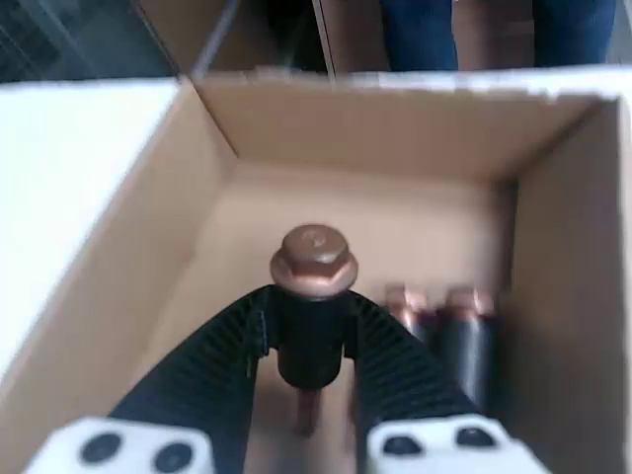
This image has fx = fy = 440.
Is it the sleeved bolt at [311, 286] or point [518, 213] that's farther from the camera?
Point [518, 213].
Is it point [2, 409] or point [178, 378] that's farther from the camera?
Point [2, 409].
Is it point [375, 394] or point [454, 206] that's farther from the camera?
Point [454, 206].
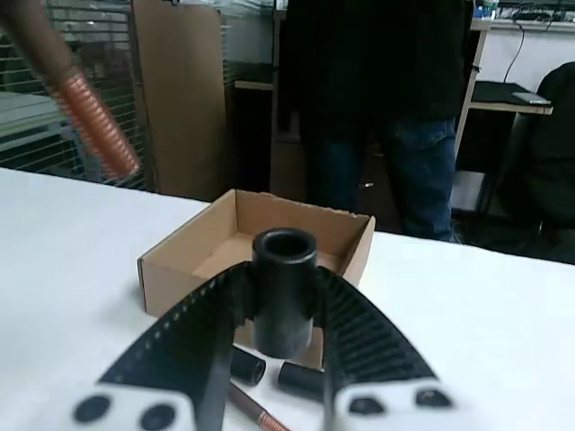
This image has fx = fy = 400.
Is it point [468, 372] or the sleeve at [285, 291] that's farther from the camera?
Point [468, 372].
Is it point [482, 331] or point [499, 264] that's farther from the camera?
Point [499, 264].
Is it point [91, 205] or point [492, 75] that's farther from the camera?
Point [492, 75].
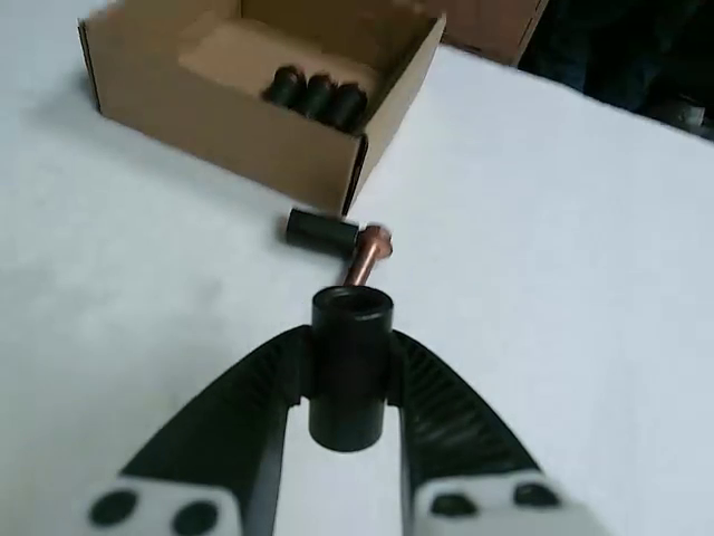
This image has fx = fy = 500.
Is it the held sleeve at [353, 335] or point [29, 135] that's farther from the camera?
Point [29, 135].
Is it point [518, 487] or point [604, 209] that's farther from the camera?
Point [604, 209].
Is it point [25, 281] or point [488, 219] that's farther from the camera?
Point [488, 219].
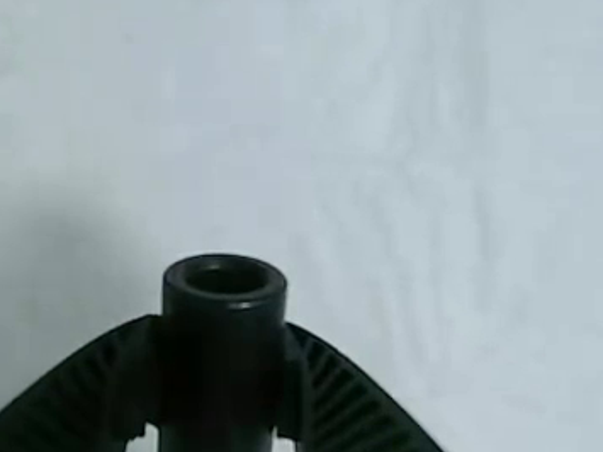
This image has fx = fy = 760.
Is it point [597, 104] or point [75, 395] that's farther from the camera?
Point [597, 104].
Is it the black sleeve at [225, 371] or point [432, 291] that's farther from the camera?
Point [432, 291].
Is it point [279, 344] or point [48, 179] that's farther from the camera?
Point [48, 179].
